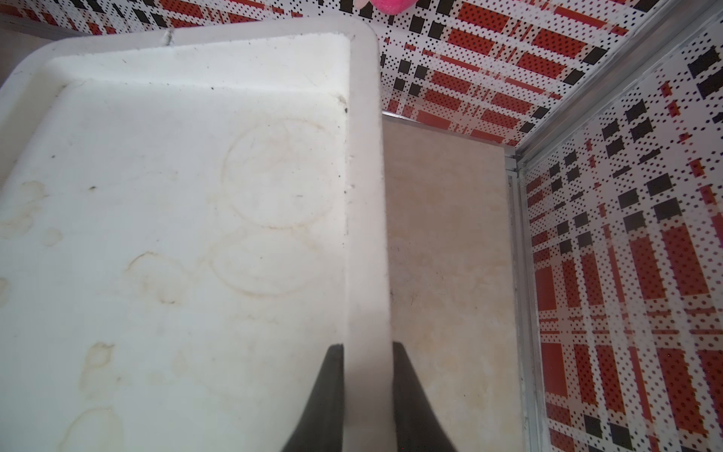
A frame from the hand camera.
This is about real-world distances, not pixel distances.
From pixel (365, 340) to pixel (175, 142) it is 142 millimeters.
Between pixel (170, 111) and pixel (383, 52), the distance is 380 millimeters.
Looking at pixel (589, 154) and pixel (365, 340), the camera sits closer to pixel (365, 340).
